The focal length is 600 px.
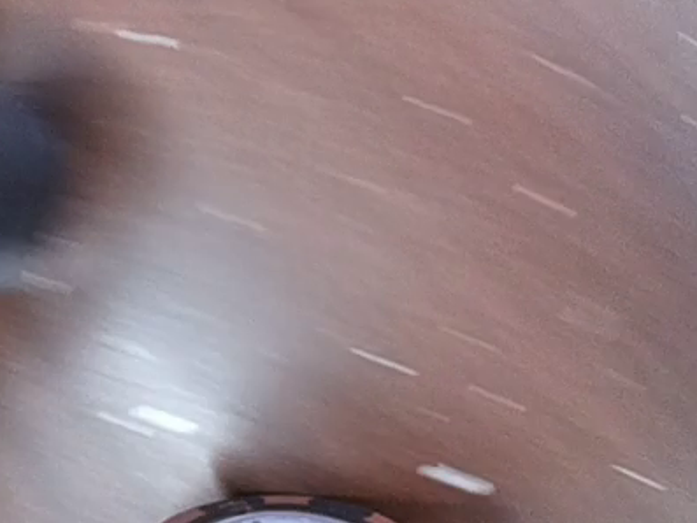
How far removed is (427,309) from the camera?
93 mm

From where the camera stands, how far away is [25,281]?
0.310ft

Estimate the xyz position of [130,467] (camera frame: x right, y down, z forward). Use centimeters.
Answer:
(-3.8, 3.6, 9.5)

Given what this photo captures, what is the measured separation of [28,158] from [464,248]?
2.65 inches

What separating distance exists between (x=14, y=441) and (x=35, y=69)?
70mm

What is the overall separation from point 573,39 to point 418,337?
56mm

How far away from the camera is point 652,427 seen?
9.3 cm

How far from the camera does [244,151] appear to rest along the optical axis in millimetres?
93

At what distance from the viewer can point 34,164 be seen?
0.078m

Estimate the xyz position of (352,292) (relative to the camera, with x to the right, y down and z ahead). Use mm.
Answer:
(1, 5, 93)

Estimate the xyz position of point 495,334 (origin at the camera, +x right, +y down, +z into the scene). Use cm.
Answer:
(2.4, 1.1, 9.3)

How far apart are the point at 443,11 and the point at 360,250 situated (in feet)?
0.137

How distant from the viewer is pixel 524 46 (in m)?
0.092

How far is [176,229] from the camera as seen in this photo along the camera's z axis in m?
0.094

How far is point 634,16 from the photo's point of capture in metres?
0.091

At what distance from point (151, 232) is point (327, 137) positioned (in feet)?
0.106

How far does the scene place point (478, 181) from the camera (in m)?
0.092

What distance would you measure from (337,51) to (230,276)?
0.132 ft
